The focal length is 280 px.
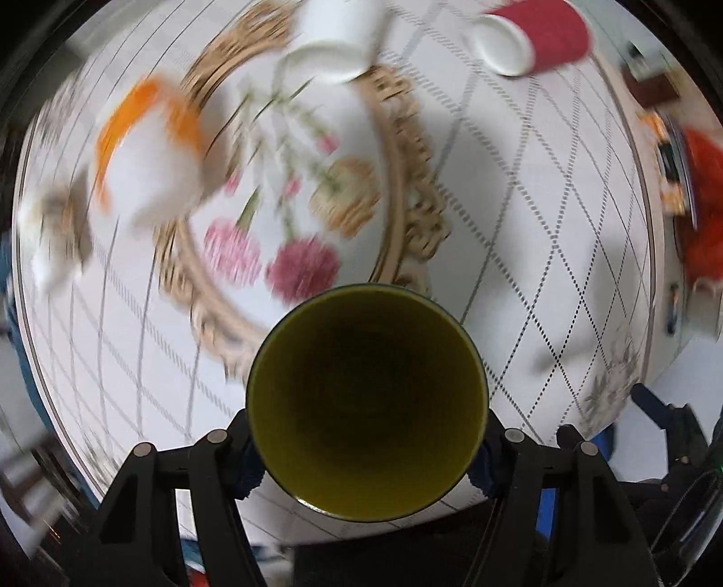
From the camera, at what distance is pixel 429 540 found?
227mm

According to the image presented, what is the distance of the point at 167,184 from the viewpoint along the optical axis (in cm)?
10.0

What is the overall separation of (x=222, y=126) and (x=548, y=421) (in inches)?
14.79

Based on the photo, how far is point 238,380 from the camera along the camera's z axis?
0.177 metres

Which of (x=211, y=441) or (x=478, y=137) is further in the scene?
(x=478, y=137)

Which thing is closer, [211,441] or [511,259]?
[211,441]

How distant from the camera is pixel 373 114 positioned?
0.153m

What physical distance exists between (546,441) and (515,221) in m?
0.222

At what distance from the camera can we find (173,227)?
0.153 m

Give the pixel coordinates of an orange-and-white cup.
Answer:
(144,149)

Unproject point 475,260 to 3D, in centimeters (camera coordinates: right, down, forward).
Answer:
(7.6, -3.2, 17.7)

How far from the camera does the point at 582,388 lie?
0.211 meters

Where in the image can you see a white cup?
(336,40)

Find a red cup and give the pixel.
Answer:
(533, 35)

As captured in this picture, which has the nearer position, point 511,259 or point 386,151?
point 386,151

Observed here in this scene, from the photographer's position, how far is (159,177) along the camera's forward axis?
9.6 cm

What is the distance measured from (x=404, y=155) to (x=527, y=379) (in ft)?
0.651

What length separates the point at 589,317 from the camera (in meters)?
0.196

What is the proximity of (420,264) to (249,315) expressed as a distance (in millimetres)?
116

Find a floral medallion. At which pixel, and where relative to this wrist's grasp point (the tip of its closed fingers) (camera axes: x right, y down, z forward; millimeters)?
[289,190], offset (-46, -108, 28)

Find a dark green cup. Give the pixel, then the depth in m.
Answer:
(367, 401), 0.149 m

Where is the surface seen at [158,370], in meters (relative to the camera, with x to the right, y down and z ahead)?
(-0.162, 0.051, 0.170)
